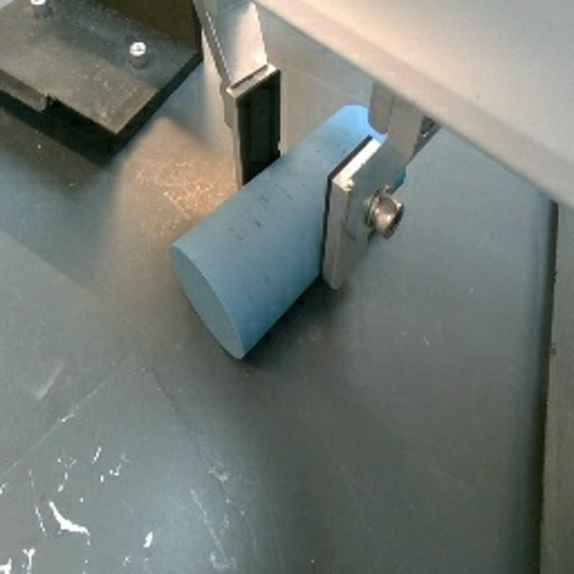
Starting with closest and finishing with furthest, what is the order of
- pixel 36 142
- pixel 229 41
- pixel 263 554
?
pixel 263 554 → pixel 229 41 → pixel 36 142

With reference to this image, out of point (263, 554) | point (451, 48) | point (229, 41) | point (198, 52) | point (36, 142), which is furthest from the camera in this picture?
point (198, 52)

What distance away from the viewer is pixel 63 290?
0.140m

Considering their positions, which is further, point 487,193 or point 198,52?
point 198,52

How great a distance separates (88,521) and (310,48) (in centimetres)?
22.9

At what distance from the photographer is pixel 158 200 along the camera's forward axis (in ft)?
0.537

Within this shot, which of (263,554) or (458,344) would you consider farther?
(458,344)

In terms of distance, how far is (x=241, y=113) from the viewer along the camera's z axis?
0.444ft

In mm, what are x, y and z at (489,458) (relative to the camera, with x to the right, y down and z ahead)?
(74, 46, 123)

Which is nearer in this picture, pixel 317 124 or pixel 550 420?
pixel 550 420

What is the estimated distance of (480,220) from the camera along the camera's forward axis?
17.4cm

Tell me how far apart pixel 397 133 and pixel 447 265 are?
0.248 feet

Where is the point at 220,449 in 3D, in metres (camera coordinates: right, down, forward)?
(-0.020, 0.041, 0.118)

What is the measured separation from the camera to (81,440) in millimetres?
116

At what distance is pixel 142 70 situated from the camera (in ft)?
0.643

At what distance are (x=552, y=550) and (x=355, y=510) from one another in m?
0.057

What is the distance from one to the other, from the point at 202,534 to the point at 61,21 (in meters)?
0.234

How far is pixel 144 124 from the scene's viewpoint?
0.612ft

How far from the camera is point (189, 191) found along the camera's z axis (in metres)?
0.168

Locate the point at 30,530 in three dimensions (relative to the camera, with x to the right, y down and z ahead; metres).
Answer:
(-0.075, 0.055, 0.104)

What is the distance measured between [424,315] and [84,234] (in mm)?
149

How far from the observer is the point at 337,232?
4.93 inches

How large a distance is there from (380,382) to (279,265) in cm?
5.1
